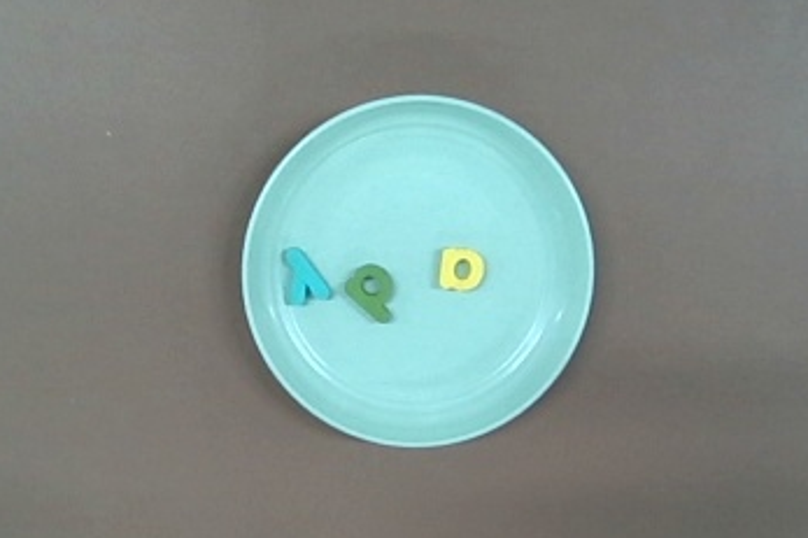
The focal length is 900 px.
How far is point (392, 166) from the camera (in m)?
0.510
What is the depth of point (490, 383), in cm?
54.3
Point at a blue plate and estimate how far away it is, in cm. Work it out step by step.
Pixel: (408, 182)
Edge pixels: (417, 96), (417, 446)
Size in pixels = 446 - 96 = 350 px
Physical size: about 19.9 cm
Distance from the camera = focal length * physical size / size in pixels = 900 * 19.9 / 350 = 51.2 cm
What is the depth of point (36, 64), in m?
0.494
